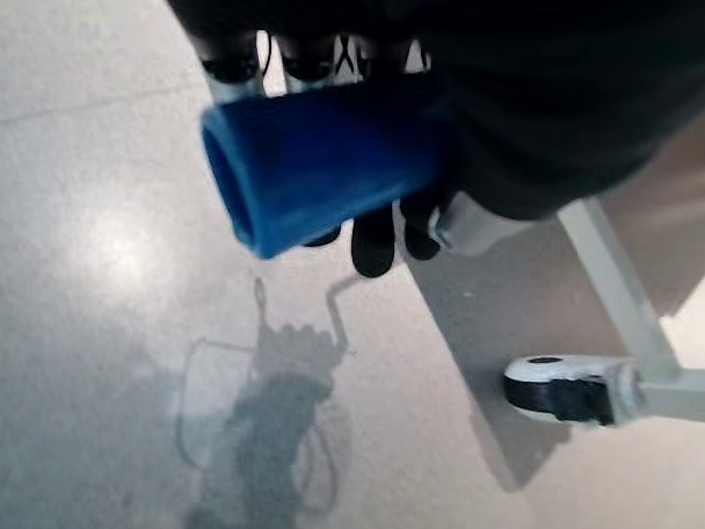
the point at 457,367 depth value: 17.3 inches.
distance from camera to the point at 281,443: 13.7 inches.
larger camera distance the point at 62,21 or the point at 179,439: The point at 62,21.
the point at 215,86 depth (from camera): 4.1 inches.
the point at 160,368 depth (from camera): 13.1 inches.
